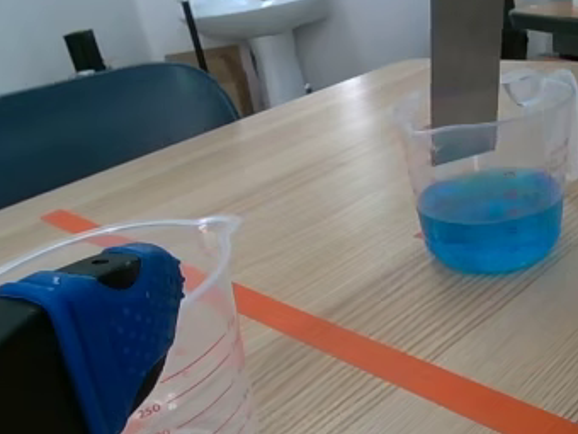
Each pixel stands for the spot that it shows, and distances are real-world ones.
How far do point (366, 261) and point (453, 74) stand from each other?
11.7 centimetres

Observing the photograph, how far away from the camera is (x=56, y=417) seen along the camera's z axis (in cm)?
9.0

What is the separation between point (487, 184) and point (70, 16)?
2.387 metres

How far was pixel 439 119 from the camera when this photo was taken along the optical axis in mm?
361

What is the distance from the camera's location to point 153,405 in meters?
0.203

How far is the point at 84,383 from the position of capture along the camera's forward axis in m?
0.093

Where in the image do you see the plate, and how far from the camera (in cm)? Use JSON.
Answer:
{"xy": [466, 4], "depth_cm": 32.8}

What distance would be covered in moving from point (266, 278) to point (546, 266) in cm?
16.0

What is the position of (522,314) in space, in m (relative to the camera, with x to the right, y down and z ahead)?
(0.112, 0.046, 0.307)

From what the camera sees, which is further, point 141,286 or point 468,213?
point 468,213

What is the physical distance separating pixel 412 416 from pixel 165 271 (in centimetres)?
17.8

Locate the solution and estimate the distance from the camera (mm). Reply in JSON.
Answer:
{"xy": [492, 215], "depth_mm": 325}

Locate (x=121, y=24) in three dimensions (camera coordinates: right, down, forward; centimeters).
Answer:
(-58.4, -67.8, 256.5)

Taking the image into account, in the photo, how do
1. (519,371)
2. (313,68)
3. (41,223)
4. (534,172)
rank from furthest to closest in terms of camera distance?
1. (313,68)
2. (41,223)
3. (534,172)
4. (519,371)

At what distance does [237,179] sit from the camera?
0.581m

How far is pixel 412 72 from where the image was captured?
2.764 ft

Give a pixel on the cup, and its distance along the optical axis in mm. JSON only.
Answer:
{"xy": [566, 121], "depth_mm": 319}

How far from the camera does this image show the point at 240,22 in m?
2.488

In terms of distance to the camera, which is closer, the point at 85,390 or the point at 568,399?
the point at 85,390

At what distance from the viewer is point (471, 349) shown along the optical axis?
0.949 feet
